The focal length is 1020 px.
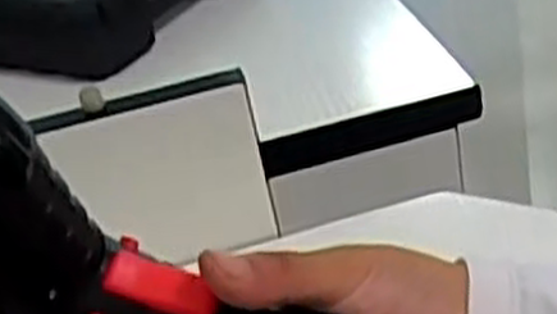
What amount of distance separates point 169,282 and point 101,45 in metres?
0.45

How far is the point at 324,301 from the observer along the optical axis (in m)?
0.32

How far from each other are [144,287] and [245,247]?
0.24m

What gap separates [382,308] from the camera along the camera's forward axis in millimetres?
328

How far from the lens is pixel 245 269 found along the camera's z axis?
0.979ft

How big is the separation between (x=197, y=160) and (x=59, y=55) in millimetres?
279

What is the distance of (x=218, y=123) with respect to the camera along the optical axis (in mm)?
504

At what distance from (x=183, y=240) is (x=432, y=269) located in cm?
20.6

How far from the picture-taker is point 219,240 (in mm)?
539

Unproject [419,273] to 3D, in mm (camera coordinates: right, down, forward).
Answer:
(48, 40, 346)

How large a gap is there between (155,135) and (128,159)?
0.02 m

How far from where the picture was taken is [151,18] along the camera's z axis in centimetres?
74.8

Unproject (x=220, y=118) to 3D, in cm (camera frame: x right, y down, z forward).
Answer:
(-2.8, -1.9, 50.3)

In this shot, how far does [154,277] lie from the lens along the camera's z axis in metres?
0.31

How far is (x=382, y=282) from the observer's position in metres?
0.33

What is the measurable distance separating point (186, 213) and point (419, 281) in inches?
8.18

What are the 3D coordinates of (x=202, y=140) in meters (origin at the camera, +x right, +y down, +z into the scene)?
(-0.036, -0.008, 0.507)

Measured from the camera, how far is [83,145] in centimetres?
49.5
